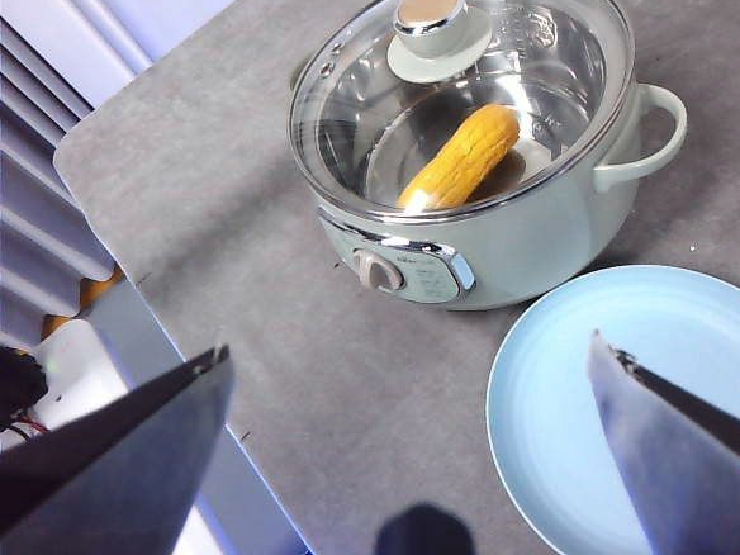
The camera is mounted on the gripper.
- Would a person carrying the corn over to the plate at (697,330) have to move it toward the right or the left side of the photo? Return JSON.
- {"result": "right"}
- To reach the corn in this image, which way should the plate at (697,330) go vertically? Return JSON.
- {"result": "up"}
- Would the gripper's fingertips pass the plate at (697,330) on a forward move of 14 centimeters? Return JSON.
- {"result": false}
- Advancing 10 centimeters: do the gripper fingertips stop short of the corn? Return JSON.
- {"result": true}
